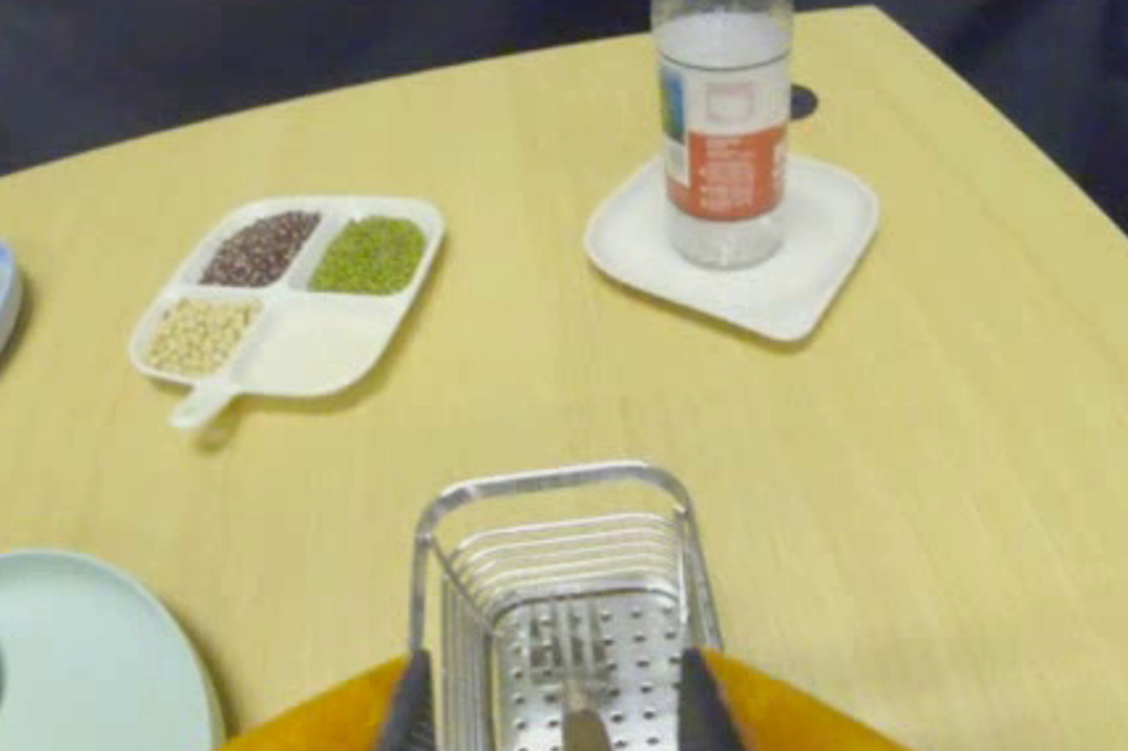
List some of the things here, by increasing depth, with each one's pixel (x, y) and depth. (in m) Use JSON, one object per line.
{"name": "white divided plate", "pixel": [301, 343], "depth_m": 0.401}
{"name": "white divided plate", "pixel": [831, 214], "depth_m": 0.423}

